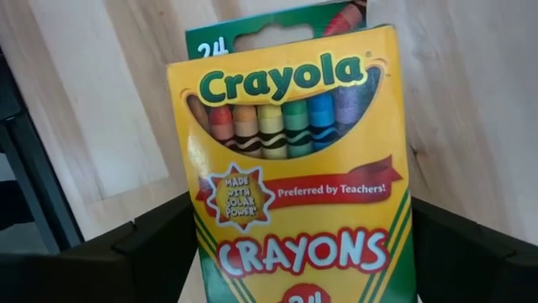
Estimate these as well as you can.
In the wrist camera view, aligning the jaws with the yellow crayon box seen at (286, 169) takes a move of 1 centimetre left and 2 centimetres up.
